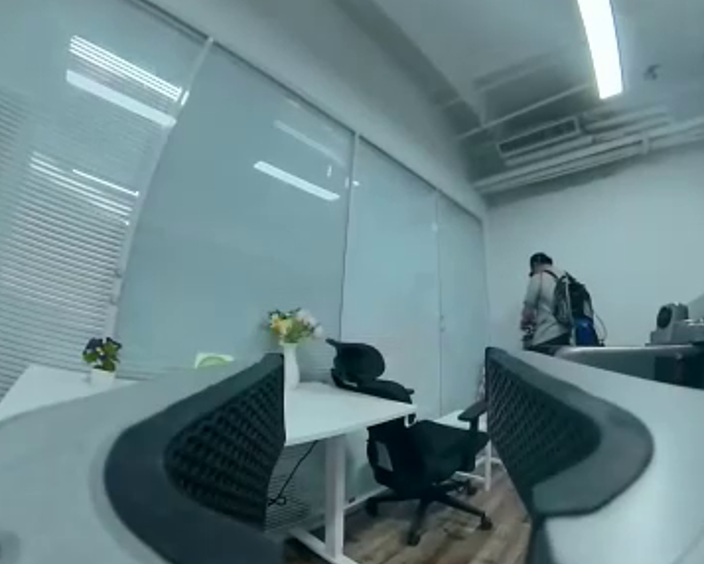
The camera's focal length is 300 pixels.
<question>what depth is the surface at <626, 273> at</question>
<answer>7.4 feet</answer>
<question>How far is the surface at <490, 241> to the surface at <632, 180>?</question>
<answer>5.8 feet</answer>
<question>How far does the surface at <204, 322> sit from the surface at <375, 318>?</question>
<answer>3.3 feet</answer>
